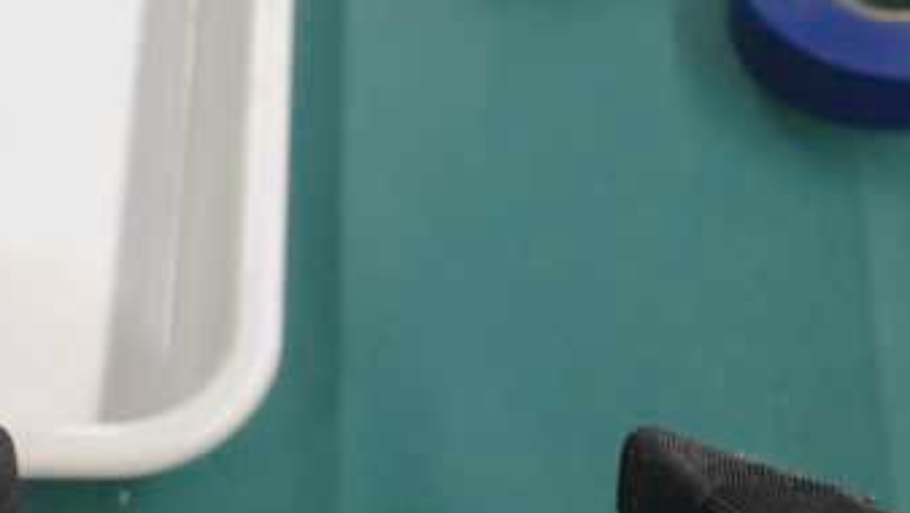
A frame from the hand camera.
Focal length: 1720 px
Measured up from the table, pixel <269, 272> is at 4.1 centimeters.
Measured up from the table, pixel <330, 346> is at 0.0 centimeters.
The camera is 32.4 centimeters above the table.
